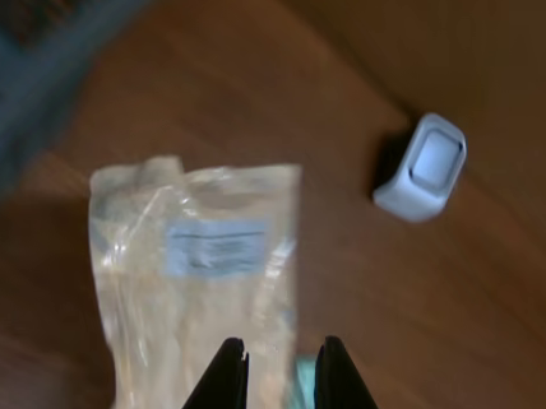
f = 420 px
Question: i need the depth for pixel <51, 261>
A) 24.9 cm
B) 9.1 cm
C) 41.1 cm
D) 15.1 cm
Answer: C) 41.1 cm

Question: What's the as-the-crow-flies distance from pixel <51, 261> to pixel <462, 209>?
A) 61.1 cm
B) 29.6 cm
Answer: A) 61.1 cm

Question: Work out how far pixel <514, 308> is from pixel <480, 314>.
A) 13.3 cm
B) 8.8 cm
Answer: B) 8.8 cm

